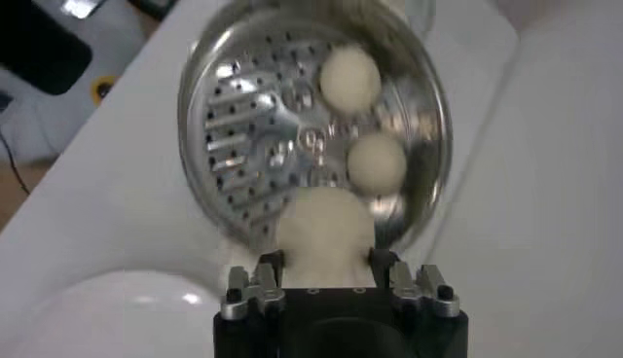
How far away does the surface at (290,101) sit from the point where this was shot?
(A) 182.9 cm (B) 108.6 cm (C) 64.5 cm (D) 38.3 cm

D

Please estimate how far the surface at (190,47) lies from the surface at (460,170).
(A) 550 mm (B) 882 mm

A

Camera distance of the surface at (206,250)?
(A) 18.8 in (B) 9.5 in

A

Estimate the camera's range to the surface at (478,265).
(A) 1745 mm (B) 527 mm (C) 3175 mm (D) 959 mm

B

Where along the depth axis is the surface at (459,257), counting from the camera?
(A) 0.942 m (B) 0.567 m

B

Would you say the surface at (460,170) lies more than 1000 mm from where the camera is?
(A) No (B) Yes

A

